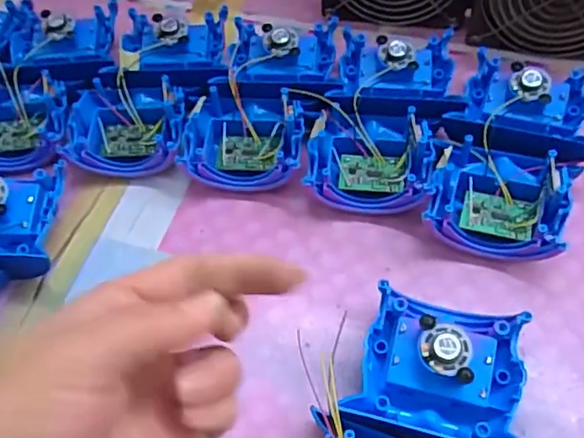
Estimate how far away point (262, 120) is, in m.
0.416
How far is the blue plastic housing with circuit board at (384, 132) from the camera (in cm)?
41.6
